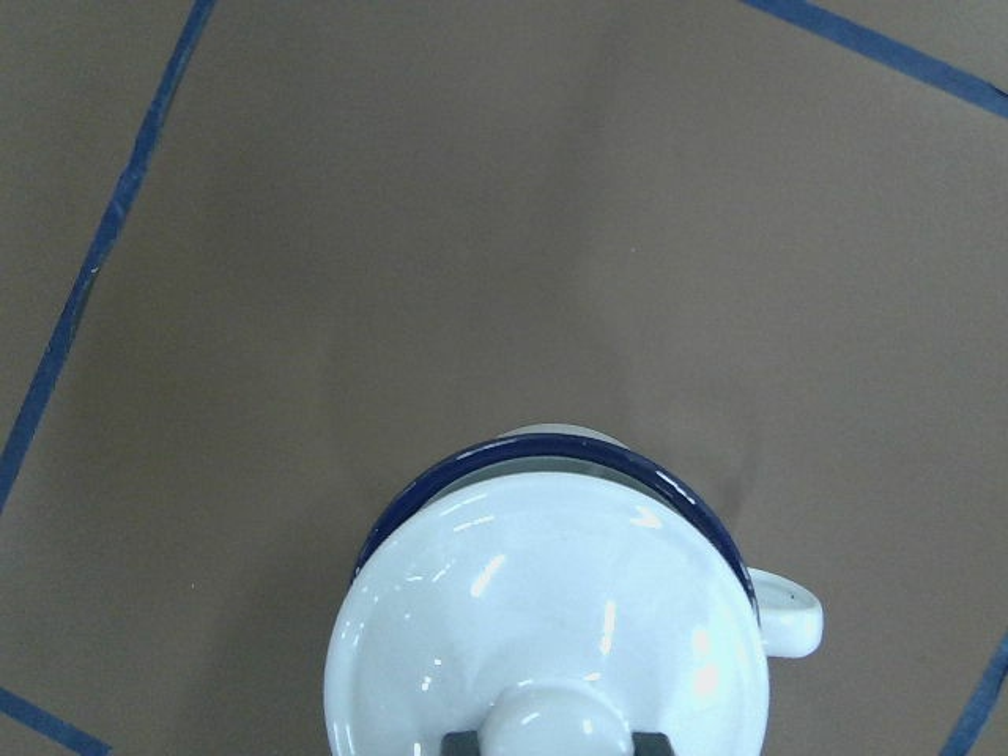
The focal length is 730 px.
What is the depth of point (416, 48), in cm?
28.8
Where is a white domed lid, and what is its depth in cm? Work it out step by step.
Pixel: (547, 581)
Edges: (339, 614), (753, 614)
Size in pixels = 753 - 339 = 414 px
Real size ~ 8.7 cm
Distance = focal length * real size / size in pixels = 730 * 8.7 / 414 = 15.3 cm
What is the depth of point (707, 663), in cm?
14.8
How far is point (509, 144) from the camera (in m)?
0.286
